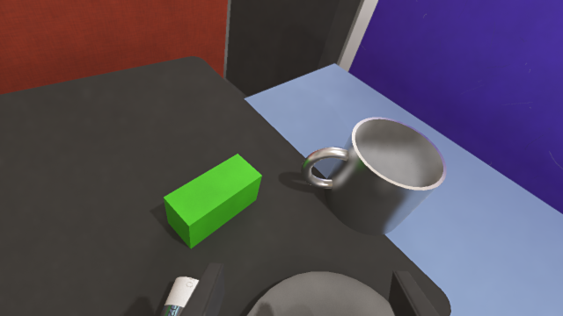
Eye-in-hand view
The depth of the block at (212, 199) is 23 centimetres.
The depth of the point at (464, 3) is 42 centimetres.
The mug at (368, 189) appears at a camera distance of 24 centimetres.
Depth comparison of the point at (248, 68) and the point at (242, 123): the farther is the point at (248, 68).
The point at (127, 6) lies at roughly 52 centimetres from the camera.
The distance from the camera to the point at (69, 226) is 23 centimetres.
